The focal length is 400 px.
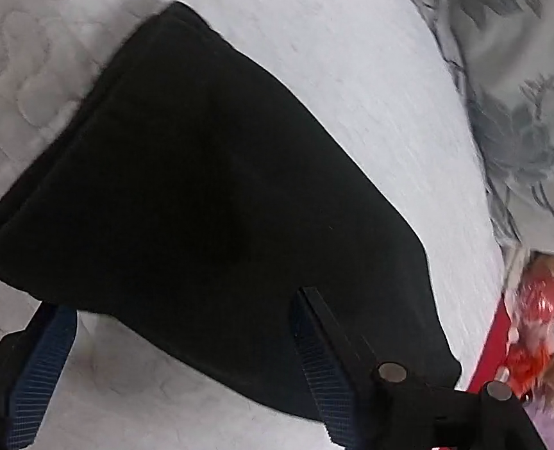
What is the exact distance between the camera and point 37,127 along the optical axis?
0.15 metres

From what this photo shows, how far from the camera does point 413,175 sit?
1.183 ft

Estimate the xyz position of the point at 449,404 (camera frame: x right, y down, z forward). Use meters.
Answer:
(0.042, 0.042, 0.080)

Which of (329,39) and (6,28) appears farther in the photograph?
(329,39)

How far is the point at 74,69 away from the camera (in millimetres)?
154

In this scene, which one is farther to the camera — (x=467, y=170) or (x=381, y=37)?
(x=467, y=170)

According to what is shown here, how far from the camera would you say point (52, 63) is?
0.15 metres

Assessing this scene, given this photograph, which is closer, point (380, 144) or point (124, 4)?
point (124, 4)

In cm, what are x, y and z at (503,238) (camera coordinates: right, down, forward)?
(39.9, 3.0, 60.5)

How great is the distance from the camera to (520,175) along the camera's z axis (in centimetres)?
48.5

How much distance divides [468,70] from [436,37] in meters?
0.07

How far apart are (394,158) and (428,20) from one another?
0.20 m

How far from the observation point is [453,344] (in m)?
0.51

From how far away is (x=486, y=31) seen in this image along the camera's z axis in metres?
0.37

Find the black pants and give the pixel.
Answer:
(214, 188)

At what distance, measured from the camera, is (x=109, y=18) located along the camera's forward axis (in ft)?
0.53

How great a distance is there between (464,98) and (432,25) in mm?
118

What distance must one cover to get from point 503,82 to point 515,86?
17 millimetres
